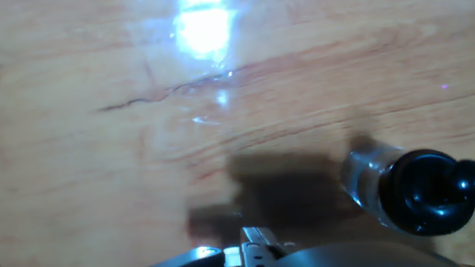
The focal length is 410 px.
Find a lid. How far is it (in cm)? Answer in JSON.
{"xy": [426, 185], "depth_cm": 29.7}
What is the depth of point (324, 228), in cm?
43.0
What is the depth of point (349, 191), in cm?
40.3
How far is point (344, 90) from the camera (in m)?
0.409
